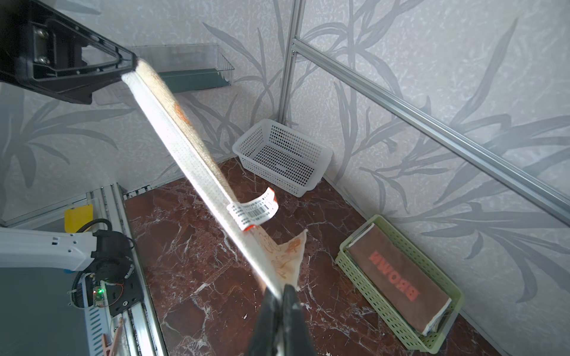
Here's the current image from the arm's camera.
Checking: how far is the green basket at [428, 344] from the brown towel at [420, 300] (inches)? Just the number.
3.5

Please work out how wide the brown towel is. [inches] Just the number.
5.1

